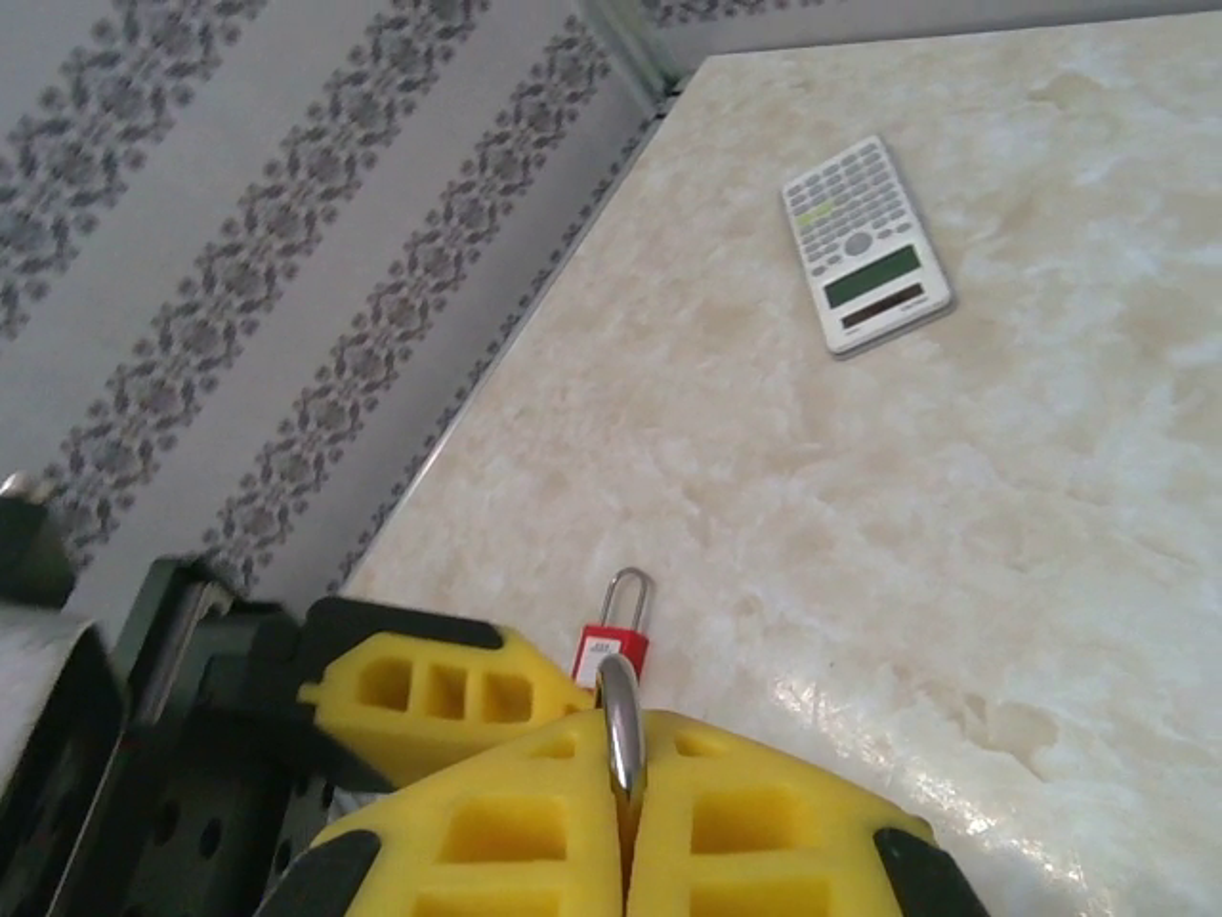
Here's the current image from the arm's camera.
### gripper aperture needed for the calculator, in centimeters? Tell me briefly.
A grasp on the calculator requires a jaw opening of about 7.6 centimeters.

